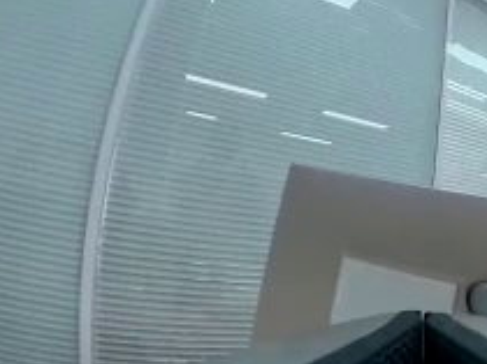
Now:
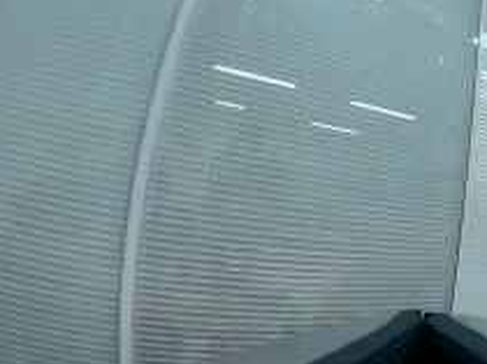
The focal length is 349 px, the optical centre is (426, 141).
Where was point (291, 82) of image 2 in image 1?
[261, 90]
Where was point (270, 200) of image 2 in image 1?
[233, 213]
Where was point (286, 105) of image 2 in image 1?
[256, 115]
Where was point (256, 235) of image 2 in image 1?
[219, 249]
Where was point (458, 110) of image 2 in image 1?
[425, 119]
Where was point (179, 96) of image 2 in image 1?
[140, 107]
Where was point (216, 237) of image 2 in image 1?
[179, 252]
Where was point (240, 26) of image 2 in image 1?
[202, 36]
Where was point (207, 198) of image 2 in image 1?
[169, 212]
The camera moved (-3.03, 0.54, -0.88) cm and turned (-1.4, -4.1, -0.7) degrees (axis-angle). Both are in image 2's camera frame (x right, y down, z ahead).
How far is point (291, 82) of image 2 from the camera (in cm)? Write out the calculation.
Match in image 1: (261, 90)
Lens distortion: too large to triangulate
Depth by eye ≈ 107.8 cm
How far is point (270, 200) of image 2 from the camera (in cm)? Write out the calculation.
Match in image 1: (233, 213)
Lens distortion: too large to triangulate
Depth by eye ≈ 100.9 cm
